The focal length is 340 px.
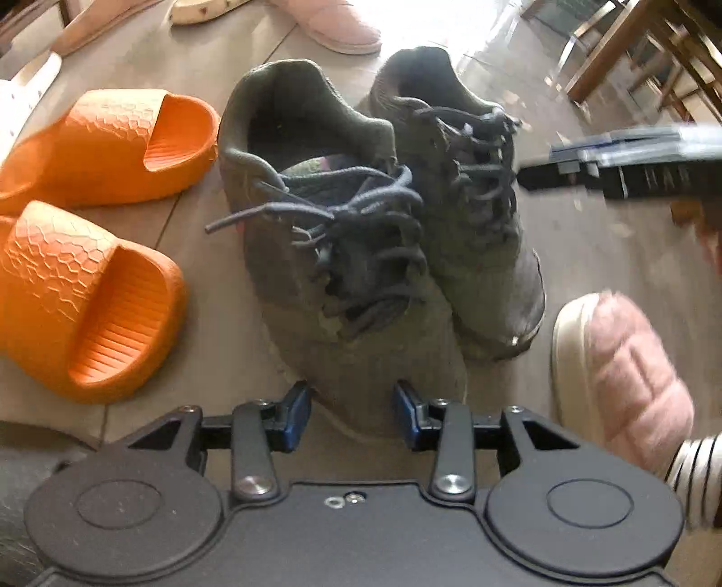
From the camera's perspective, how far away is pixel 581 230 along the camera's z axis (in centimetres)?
29.2

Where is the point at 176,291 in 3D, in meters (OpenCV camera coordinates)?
(-0.101, -0.007, 0.169)

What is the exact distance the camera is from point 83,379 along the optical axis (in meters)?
0.136

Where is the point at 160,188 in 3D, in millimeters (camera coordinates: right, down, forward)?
(-139, -82, 198)

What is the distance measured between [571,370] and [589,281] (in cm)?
11.9

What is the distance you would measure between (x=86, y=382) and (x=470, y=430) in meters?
0.186

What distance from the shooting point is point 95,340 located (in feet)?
0.474

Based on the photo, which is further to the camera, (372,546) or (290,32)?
(290,32)

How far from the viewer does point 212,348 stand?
0.183m

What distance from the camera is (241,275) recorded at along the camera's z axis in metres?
0.202

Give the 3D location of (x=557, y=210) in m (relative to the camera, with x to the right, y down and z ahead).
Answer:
(0.202, -0.095, 0.290)

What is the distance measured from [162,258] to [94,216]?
94mm

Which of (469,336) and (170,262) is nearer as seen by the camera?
(170,262)

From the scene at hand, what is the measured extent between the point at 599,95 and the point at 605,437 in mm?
721

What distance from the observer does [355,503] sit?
5.6cm

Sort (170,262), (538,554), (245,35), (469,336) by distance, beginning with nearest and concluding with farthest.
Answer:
(538,554) → (170,262) → (469,336) → (245,35)

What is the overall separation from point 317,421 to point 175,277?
116mm

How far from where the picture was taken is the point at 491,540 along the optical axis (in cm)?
4.4

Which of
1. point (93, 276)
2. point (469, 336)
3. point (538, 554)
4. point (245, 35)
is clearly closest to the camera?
point (538, 554)

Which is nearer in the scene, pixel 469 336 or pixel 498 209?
pixel 498 209

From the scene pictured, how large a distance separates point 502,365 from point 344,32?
38.1cm

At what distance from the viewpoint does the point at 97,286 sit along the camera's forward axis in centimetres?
13.8

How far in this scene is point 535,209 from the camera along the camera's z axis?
280 millimetres
